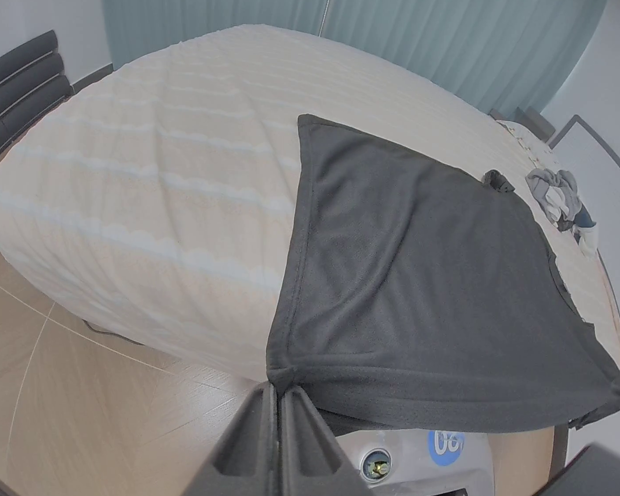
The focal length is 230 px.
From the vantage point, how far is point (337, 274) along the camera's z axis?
0.20 metres

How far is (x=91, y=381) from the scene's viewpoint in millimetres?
351

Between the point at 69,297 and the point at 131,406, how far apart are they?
0.38 metres

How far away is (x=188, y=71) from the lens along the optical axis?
0.36 meters

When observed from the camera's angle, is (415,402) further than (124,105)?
No

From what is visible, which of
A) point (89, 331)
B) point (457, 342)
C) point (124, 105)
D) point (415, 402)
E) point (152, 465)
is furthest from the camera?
point (89, 331)

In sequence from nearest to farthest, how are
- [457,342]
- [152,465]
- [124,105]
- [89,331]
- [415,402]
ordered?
1. [415,402]
2. [457,342]
3. [124,105]
4. [152,465]
5. [89,331]

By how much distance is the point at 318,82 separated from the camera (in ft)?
1.54

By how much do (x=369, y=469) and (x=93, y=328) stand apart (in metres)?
0.70

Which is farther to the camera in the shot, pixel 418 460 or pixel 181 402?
pixel 181 402

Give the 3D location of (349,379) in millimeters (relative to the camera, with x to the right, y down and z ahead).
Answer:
(30, 91, 145)

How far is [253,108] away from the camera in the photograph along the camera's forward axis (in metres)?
0.32

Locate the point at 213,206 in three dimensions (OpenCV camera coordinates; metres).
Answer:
(-0.089, -0.040, 0.200)

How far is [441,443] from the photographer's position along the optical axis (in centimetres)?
28.5

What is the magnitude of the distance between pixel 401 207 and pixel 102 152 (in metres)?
0.36

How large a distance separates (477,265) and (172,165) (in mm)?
388

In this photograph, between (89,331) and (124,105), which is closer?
(124,105)

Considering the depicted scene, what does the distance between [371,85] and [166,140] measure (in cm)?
59.6

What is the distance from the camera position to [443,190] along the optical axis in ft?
1.10

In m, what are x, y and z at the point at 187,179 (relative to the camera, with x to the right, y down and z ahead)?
(-0.122, -0.072, 0.209)

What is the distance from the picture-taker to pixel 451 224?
293mm

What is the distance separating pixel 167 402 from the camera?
0.39m

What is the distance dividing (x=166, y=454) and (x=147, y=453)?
0.05 metres
